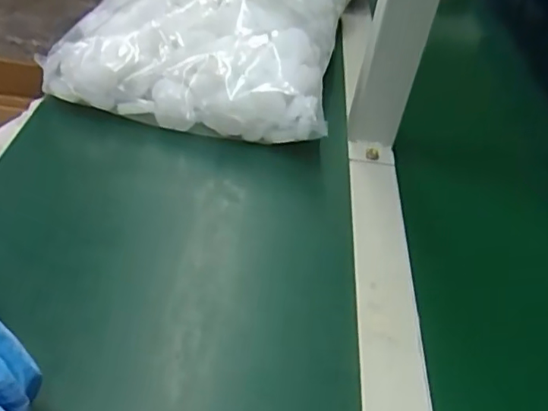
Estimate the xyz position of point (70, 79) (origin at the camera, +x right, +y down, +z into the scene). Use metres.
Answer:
(-0.182, -0.113, 0.502)

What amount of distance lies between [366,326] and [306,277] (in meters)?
0.052

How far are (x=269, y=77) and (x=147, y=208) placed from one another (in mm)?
157

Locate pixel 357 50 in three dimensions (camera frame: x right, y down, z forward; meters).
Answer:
(0.088, -0.168, 0.658)

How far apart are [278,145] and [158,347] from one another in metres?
0.235

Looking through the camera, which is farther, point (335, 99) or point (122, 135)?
point (335, 99)

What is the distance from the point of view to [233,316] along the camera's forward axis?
376 mm

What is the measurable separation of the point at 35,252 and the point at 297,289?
184mm

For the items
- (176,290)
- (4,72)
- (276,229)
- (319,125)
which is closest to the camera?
(176,290)

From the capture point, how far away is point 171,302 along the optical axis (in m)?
0.377

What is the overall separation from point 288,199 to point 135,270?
14.1 centimetres

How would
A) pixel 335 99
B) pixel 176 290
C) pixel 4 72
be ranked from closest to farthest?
pixel 176 290
pixel 335 99
pixel 4 72

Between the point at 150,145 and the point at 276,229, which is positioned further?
the point at 150,145

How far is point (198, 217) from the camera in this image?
0.448 m

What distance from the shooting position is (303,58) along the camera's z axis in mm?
522

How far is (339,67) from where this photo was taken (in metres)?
0.604

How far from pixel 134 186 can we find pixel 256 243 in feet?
0.398

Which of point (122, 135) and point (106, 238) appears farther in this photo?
point (122, 135)

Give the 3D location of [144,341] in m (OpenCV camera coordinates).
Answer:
(-0.080, 0.085, 0.347)

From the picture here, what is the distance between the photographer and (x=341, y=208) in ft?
1.516

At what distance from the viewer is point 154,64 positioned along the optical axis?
50.8 cm

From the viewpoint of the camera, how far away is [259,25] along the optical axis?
0.542 metres

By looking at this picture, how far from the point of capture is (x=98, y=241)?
412 millimetres
